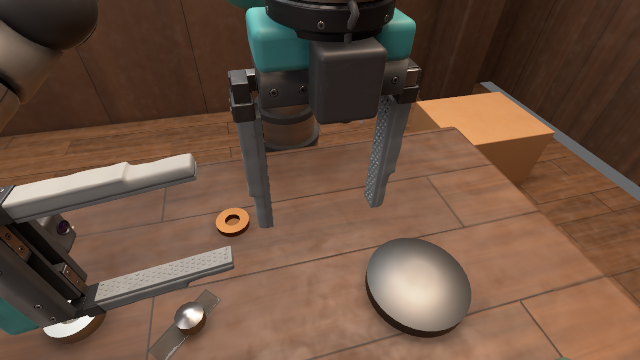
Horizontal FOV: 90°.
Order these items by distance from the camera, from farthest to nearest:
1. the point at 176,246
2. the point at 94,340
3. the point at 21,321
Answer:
the point at 176,246 > the point at 94,340 > the point at 21,321

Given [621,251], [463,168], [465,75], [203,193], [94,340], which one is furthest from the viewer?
[465,75]

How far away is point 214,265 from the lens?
9.73 inches

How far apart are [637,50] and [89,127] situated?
115.36 inches

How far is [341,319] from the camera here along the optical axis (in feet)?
1.253

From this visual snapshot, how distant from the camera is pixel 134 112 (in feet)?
6.285

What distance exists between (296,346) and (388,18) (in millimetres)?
339

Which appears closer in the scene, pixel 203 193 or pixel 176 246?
pixel 176 246

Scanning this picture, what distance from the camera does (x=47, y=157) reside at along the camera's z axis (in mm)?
1690

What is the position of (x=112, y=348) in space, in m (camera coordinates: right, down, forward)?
(-0.227, 0.184, 0.352)

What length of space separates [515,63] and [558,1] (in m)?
0.425

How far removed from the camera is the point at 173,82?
1859 millimetres

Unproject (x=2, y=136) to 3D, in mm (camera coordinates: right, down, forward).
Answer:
(-1786, -245, 1811)

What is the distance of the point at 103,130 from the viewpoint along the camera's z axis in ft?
6.167

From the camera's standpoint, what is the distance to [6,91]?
0.258 meters

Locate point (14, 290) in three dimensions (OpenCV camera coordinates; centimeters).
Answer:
(-18.4, 6.7, 19.4)

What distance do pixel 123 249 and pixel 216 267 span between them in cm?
27.7

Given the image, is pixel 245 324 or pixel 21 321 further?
pixel 245 324

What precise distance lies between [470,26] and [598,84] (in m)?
0.766

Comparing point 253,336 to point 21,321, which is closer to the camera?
point 21,321

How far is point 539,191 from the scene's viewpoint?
5.230 feet

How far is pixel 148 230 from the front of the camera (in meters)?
0.470

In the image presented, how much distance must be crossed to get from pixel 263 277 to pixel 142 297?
19.0cm
